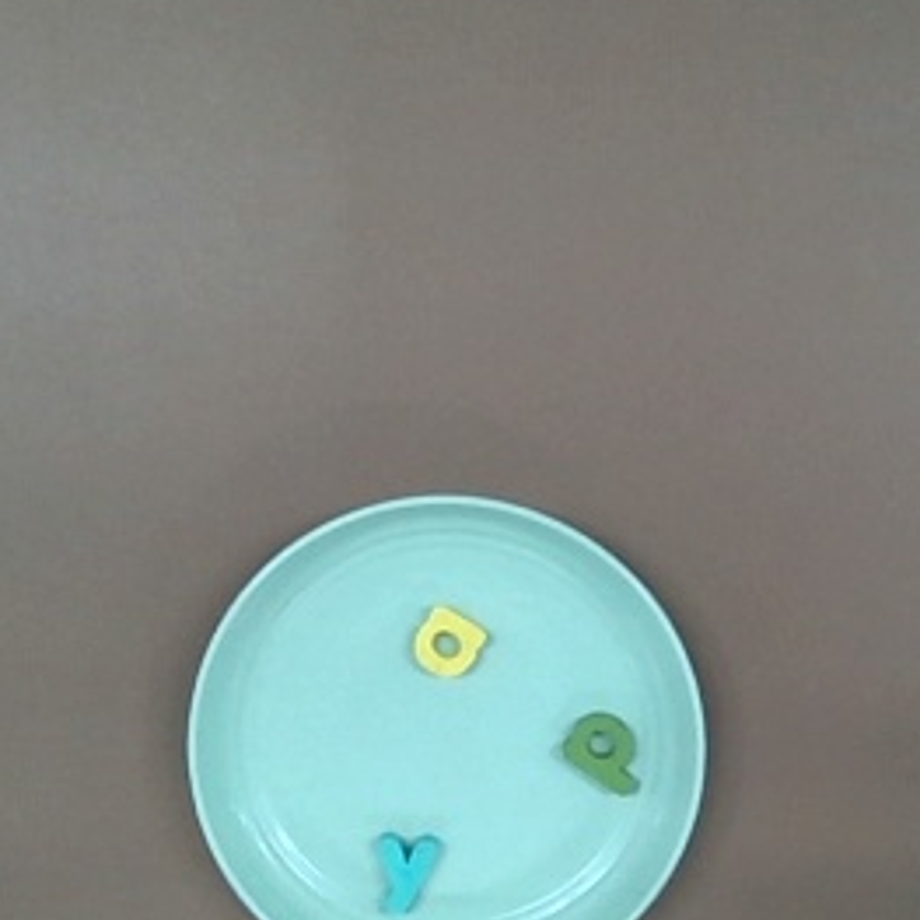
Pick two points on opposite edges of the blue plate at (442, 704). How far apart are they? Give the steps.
True size ~ 19.8 cm
Edge pixels: (190, 748), (704, 748)
Apparent size = 704 - 190 = 514 px
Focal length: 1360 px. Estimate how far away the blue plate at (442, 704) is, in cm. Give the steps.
Depth = focal length * true size / apparent size = 1360 * 19.8 / 514 = 52.4 cm
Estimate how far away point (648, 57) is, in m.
0.513
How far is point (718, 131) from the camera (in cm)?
51.6
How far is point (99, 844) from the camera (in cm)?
55.3
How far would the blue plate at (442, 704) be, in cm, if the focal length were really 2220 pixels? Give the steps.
Depth = focal length * true size / apparent size = 2220 * 19.8 / 514 = 85.5 cm
